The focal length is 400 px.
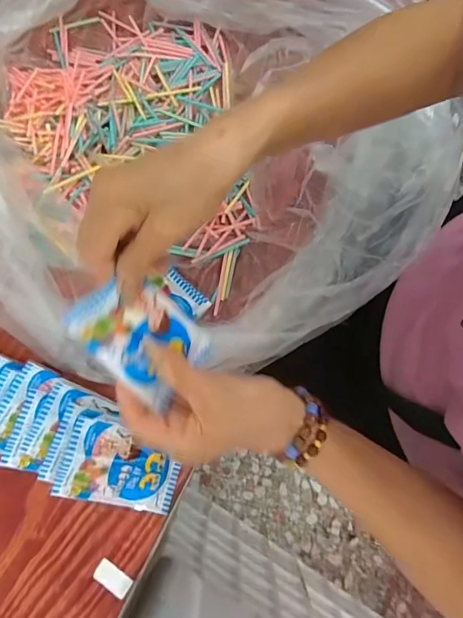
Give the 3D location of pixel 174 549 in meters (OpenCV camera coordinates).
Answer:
(-0.093, 0.372, 0.695)

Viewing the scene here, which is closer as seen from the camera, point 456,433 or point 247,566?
point 456,433

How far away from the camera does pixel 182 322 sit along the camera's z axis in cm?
30.5

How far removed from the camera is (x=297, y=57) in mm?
405

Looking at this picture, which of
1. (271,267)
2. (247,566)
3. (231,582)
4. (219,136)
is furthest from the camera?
(247,566)

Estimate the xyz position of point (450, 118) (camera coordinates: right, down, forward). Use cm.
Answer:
(20.6, -18.1, 36.8)

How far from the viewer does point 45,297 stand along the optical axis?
14.49 inches

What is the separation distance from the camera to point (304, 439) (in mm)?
301

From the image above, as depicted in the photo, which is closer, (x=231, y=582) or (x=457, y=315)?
(x=457, y=315)

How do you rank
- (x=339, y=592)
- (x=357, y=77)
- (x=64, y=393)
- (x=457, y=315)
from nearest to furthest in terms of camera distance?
(x=357, y=77) → (x=457, y=315) → (x=64, y=393) → (x=339, y=592)

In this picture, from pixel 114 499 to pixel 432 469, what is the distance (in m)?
0.292

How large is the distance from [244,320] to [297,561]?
0.783 m

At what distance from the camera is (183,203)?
0.233 m

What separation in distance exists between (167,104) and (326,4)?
194mm

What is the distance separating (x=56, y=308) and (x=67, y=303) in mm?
11

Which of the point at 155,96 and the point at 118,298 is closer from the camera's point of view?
the point at 118,298

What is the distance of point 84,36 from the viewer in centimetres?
43.6

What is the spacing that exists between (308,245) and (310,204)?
0.052 metres

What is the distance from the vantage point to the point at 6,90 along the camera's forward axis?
38.0 cm

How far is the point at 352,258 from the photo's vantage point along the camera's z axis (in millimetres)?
389

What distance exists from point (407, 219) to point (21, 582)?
0.475 meters

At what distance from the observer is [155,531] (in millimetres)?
399

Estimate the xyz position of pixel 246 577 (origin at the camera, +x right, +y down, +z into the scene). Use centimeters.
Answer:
(2.2, 45.3, 77.3)
